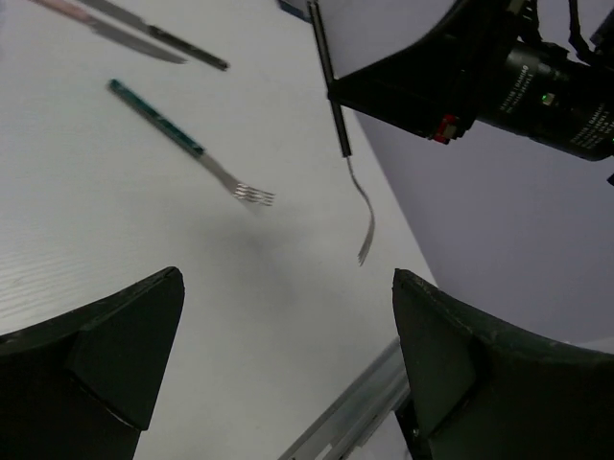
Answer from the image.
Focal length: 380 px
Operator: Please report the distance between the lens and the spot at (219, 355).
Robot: 35.1 centimeters
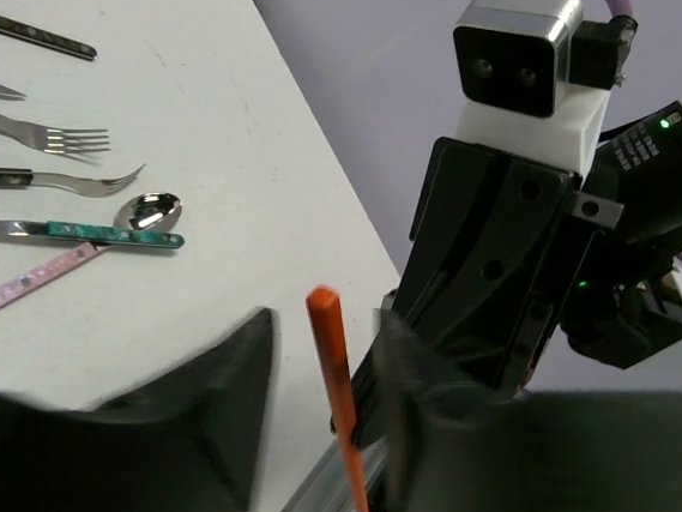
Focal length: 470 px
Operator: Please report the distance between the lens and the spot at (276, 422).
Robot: 45.9 centimeters
